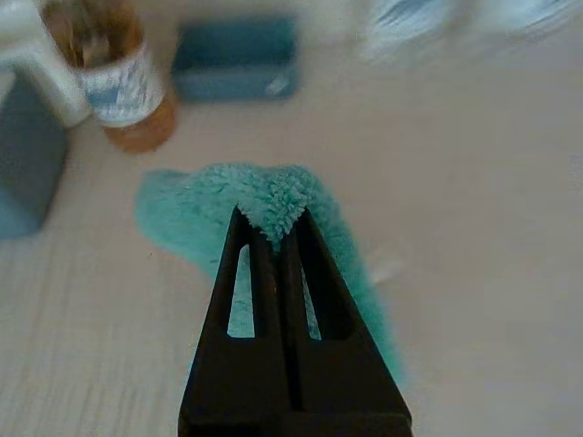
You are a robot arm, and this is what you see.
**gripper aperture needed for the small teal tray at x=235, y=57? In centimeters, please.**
7.6 cm

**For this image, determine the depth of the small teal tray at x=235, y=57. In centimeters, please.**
40.3 cm

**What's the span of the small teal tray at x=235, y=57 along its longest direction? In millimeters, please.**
113 mm

